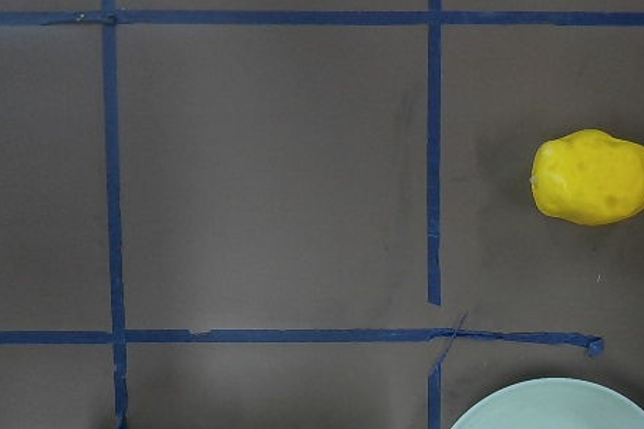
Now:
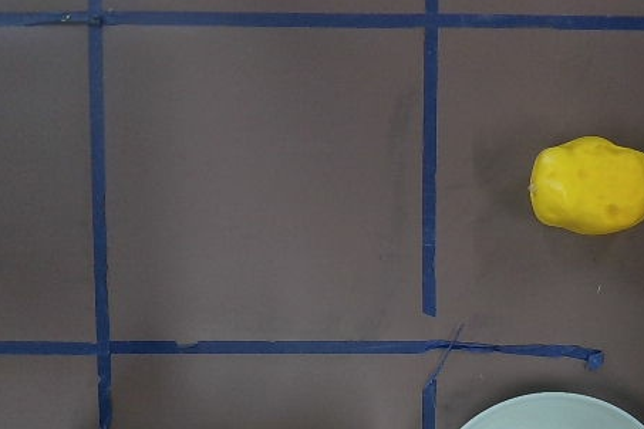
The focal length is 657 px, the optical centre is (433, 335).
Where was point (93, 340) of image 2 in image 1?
[108, 329]
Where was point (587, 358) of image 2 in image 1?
[587, 345]
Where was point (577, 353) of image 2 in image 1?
[578, 340]
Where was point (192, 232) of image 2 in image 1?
[204, 224]
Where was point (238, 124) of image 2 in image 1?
[248, 119]
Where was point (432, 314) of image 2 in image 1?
[437, 303]
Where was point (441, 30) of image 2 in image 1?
[444, 27]
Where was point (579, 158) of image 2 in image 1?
[578, 150]
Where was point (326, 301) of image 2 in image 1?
[334, 291]
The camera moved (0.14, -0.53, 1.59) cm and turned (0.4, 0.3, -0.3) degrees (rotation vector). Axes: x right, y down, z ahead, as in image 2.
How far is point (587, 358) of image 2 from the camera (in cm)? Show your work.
In image 1: (587, 345)
Lens distortion: small
Corrected for the turn = (587, 345) rotated by (-0.4, -0.3, 0.3) degrees = (583, 350)
Disparity in y = 350 − 358 = -8 px, too small to triangulate
Depth ≈ 50.5 cm
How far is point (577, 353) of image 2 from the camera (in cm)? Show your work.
In image 1: (578, 340)
Lens distortion: small
Corrected for the turn = (578, 340) rotated by (-0.4, -0.3, 0.3) degrees = (574, 345)
Disparity in y = 345 − 353 = -8 px, too small to triangulate
Depth ≈ 50.4 cm
